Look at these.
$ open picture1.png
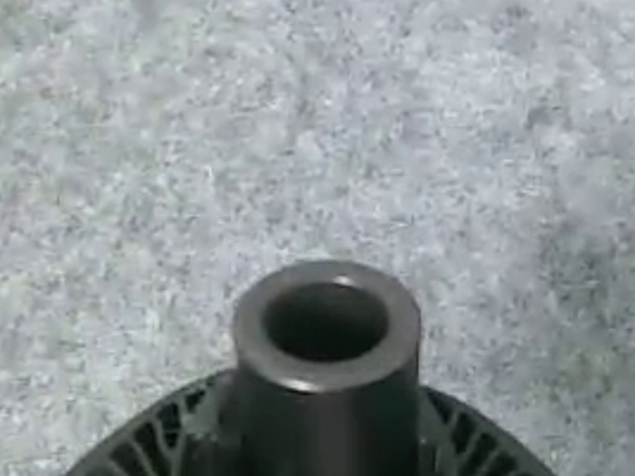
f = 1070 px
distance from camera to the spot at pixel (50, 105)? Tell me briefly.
It's roughly 9.8 inches from the lens.
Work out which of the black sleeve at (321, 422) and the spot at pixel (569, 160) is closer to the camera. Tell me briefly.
The closer one is the black sleeve at (321, 422).
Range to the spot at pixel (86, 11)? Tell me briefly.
I'd say 10.0 inches.
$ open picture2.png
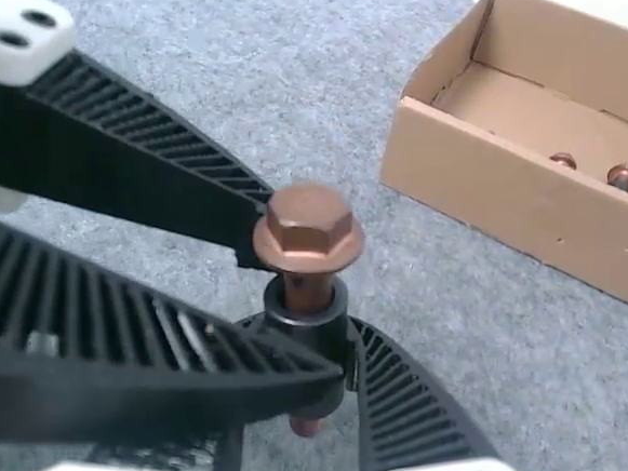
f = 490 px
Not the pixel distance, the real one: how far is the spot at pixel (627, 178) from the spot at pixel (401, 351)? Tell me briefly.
approx 11.7 inches
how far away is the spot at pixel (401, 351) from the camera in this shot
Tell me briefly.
4.3 inches, roughly.
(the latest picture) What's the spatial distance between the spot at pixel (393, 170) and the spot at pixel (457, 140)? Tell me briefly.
It comes to 2.0 inches.
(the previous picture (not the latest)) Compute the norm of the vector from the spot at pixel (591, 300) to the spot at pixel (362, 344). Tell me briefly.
It's about 4.1 inches.
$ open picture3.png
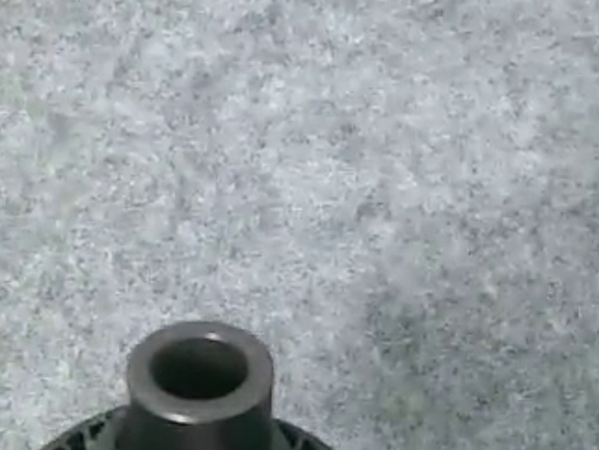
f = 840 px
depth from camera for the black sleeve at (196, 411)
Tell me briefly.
Roughly 4.2 inches.
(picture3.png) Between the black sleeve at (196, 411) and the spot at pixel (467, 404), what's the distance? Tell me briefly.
The distance is about 4.8 inches.
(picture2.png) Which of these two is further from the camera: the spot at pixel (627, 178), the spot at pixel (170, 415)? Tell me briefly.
the spot at pixel (627, 178)
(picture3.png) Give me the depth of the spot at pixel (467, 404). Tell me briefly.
Its depth is about 8.4 inches.
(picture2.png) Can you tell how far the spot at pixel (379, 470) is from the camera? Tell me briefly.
About 3.1 inches from the camera.
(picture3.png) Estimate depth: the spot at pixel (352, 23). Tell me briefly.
Roughly 10.3 inches.
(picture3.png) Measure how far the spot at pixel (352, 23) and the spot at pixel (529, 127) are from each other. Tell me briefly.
The distance is about 2.4 inches.
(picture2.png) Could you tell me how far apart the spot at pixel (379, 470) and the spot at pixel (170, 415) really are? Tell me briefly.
approx 1.4 inches
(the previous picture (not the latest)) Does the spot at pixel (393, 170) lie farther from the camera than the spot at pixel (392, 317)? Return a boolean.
True
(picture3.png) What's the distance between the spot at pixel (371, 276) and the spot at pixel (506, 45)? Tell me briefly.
I'd say 3.3 inches.
